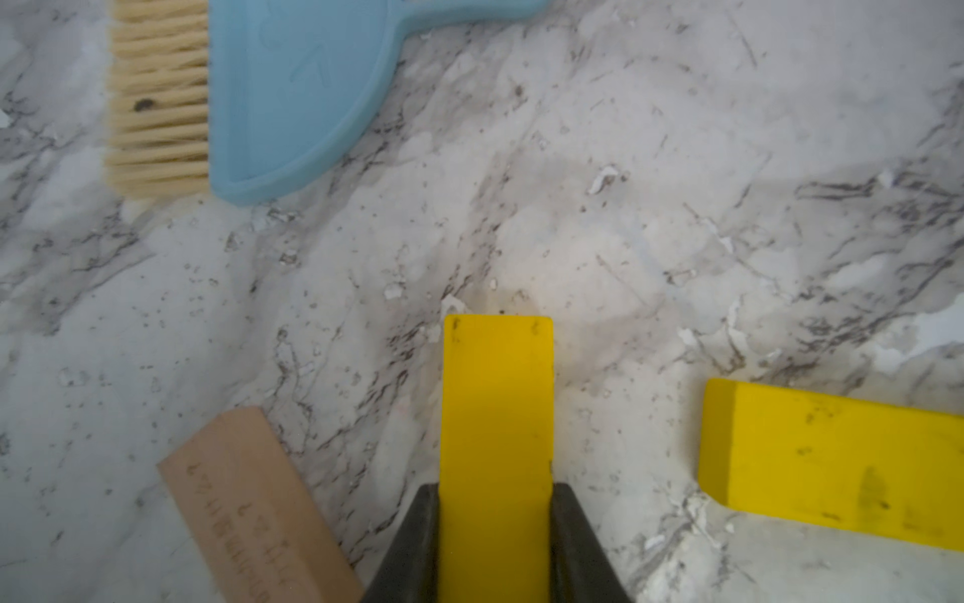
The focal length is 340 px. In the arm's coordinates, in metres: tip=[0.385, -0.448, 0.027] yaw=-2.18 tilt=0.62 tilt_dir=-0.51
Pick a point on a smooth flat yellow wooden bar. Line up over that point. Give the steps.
Smooth flat yellow wooden bar: at (496, 402)
Where the gripper would land: (487, 499)
Offset right in the picture ≈ 0.003 m
Offset up in the picture ≈ 0.027 m
Picture right, in the arm's axes = (cos(yaw), sin(yaw)) = (cos(-2.18), sin(-2.18)) = (-0.572, -0.820)
Picture up, in the arm's axes = (-sin(yaw), cos(yaw)) = (0.820, -0.572)
Move = offset right × picture right + offset up × picture up = 0.003 × (-0.572, -0.820) + 0.027 × (0.820, -0.572) = (0.020, -0.018) m
New position = tip + move = (0.385, -0.448) + (0.020, -0.018) = (0.405, -0.466) m
Length of the move = √(0.020² + (-0.018)²) = 0.027 m
Lined up already (within 0.02 m)? 0.027 ≥ 0.02, so no
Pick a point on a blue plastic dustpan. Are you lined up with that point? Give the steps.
Blue plastic dustpan: at (303, 95)
Where the gripper would land: (487, 499)
Offset right in the picture ≈ -0.062 m
Offset up in the picture ≈ 0.121 m
Picture right, in the arm's axes = (cos(yaw), sin(yaw)) = (cos(-2.18), sin(-2.18)) = (-0.572, -0.820)
Picture up, in the arm's axes = (-sin(yaw), cos(yaw)) = (0.820, -0.572)
Move = offset right × picture right + offset up × picture up = -0.062 × (-0.572, -0.820) + 0.121 × (0.820, -0.572) = (0.135, -0.018) m
New position = tip + move = (0.385, -0.448) + (0.135, -0.018) = (0.520, -0.466) m
Length of the move = √(0.135² + (-0.018)²) = 0.136 m
Lined up (within 0.02 m)? 0.136 ≥ 0.02, so no
